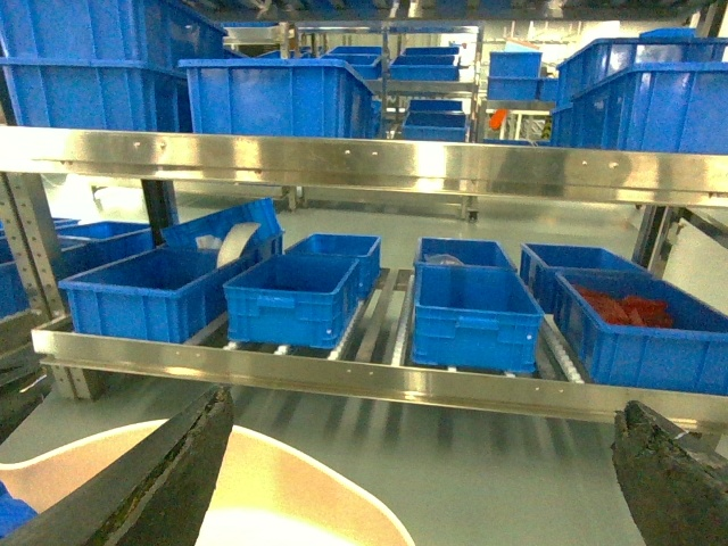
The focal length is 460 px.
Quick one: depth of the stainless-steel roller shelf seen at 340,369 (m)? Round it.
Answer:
1.2
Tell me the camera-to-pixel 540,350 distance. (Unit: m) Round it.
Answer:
1.2
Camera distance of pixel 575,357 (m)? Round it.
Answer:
1.3
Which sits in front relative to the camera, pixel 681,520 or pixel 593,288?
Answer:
pixel 681,520
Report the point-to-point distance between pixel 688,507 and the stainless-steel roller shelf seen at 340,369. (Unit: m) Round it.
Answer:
1.1
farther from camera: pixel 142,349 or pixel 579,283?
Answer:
pixel 579,283
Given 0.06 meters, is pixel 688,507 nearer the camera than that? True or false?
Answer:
false
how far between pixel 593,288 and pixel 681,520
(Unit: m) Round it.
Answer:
1.6
